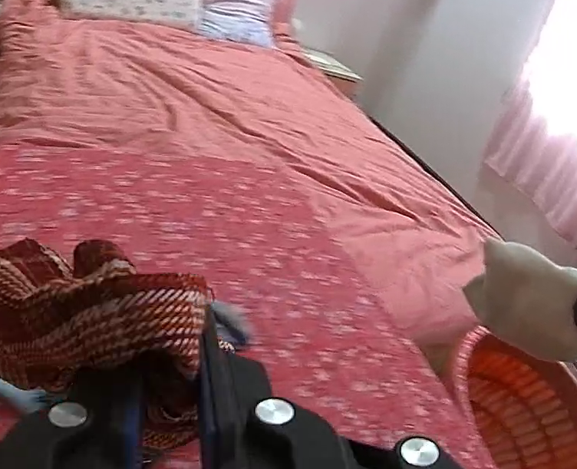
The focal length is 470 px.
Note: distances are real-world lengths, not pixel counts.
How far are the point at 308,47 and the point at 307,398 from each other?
9.017 ft

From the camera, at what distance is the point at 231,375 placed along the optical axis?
0.283 feet

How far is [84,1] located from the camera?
163.2cm

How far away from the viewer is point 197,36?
1.94 meters

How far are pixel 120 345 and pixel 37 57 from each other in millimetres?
1441

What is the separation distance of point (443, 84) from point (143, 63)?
2.15 m

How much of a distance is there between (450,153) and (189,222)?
2772 millimetres

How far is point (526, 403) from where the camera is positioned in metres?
0.57

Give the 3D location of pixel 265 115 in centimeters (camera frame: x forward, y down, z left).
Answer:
(152.2, -38.9, 6.7)

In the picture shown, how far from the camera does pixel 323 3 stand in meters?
2.62

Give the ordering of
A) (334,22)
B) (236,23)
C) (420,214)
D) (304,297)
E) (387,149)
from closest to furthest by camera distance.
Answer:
(304,297)
(420,214)
(387,149)
(236,23)
(334,22)

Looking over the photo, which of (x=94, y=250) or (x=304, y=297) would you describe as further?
(x=304, y=297)

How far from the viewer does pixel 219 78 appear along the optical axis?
1.65 m

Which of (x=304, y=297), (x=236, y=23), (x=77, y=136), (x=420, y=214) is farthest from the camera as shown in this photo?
(x=236, y=23)

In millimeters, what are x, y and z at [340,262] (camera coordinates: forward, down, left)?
(513, 31, -57)

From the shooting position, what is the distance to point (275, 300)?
0.42 metres

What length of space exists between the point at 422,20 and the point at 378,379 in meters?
3.15

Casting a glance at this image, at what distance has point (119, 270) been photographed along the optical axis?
0.09 meters

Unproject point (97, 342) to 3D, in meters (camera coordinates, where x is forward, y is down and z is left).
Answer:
(0.080, 0.020, 0.034)

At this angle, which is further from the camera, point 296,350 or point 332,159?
point 332,159

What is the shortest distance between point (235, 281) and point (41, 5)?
1.71m

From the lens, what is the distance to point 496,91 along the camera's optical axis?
2632mm

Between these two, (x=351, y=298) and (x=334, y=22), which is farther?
(x=334, y=22)
